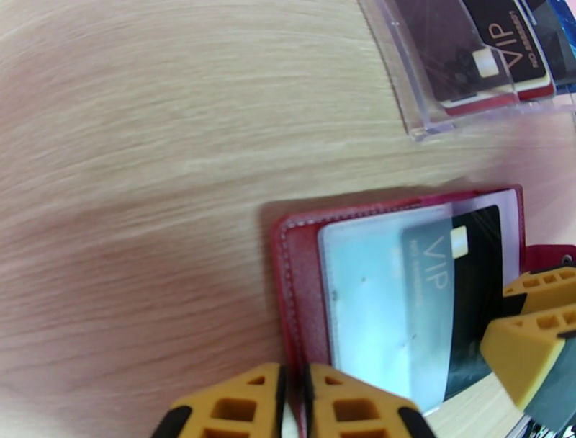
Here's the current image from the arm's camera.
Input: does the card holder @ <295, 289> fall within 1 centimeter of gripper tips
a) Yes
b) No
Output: b
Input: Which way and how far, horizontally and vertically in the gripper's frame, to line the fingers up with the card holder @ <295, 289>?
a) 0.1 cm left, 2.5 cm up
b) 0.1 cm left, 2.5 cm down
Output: a
